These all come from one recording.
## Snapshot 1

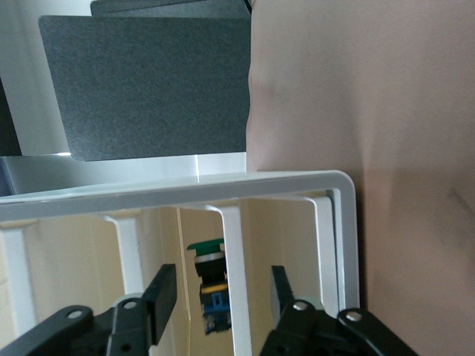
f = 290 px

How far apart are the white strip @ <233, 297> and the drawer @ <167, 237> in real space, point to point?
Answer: Approx. 9.2 cm
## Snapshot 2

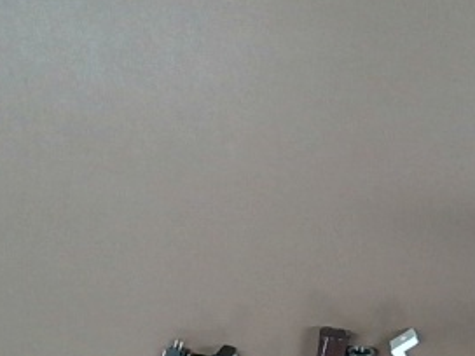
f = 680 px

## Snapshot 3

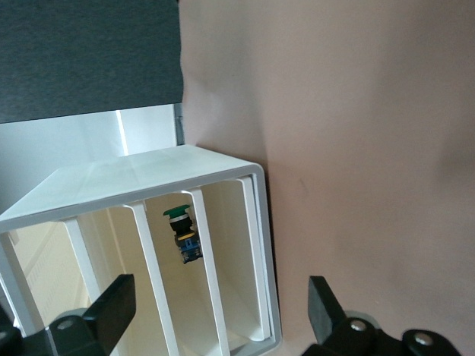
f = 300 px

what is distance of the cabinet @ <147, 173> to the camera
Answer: Approx. 39.1 cm
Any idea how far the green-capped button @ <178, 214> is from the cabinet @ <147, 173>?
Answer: Approx. 7.1 cm
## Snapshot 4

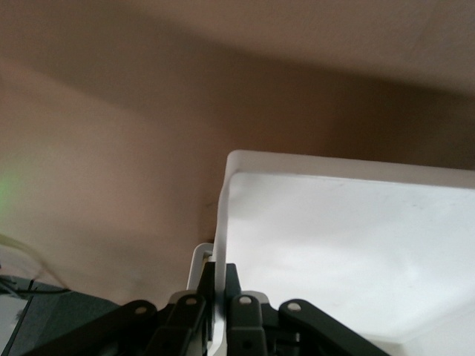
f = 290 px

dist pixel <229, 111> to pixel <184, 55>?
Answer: Approx. 5.1 cm
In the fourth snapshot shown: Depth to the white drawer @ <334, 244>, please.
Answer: Approx. 21.1 cm
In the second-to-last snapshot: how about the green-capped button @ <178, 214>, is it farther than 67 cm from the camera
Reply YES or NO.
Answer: NO
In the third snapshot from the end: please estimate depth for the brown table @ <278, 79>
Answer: Approx. 59.4 cm
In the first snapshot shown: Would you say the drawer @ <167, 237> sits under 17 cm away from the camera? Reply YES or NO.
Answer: NO
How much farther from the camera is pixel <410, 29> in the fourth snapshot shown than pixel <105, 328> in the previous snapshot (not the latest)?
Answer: 4.4 cm
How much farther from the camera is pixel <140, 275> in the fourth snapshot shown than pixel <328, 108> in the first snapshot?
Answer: 26.4 cm
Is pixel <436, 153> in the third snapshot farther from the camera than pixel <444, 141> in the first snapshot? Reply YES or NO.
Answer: YES
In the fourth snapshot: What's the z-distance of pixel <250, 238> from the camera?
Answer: Approx. 21.0 cm
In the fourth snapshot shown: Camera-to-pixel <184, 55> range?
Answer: Approx. 19.1 cm
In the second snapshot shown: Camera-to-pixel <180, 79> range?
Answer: Approx. 60.2 cm
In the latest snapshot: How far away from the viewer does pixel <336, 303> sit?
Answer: Approx. 28.8 cm
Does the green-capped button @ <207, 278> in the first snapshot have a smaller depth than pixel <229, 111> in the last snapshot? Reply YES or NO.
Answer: NO
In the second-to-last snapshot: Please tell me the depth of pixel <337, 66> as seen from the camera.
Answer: Approx. 22.4 cm
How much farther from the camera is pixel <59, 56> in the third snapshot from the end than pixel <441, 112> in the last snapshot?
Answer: 40.9 cm
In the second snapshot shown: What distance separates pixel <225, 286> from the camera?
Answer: Approx. 61.5 cm
